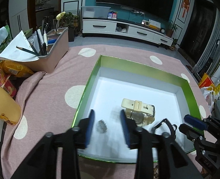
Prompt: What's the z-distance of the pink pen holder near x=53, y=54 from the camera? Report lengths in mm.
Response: about 232 millimetres

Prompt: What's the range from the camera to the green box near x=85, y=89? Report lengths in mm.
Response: about 141 millimetres

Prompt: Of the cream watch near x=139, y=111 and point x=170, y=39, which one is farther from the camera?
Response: point x=170, y=39

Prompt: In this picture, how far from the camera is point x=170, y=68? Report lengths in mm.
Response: about 375 millimetres

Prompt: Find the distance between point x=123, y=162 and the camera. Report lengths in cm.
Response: about 8 centimetres

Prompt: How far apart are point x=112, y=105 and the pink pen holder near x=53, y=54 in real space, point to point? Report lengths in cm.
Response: about 24 centimetres

